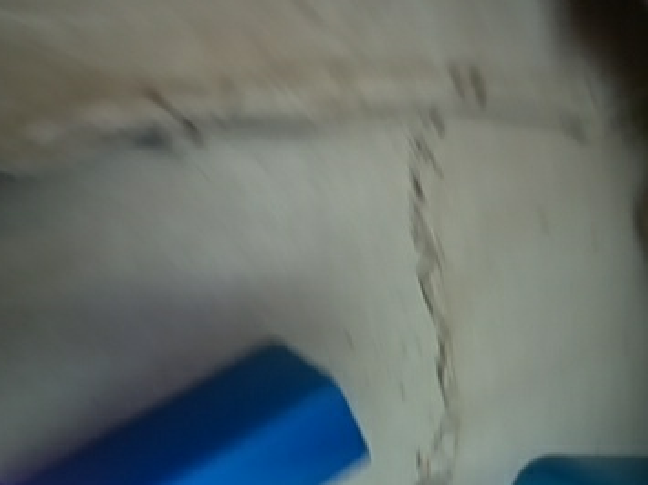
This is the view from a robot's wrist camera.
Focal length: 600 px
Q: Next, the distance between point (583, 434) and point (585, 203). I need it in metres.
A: 0.060
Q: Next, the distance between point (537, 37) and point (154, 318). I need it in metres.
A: 0.110
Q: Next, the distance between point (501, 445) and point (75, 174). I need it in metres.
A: 0.116
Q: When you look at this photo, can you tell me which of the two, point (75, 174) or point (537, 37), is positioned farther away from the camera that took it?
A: point (537, 37)
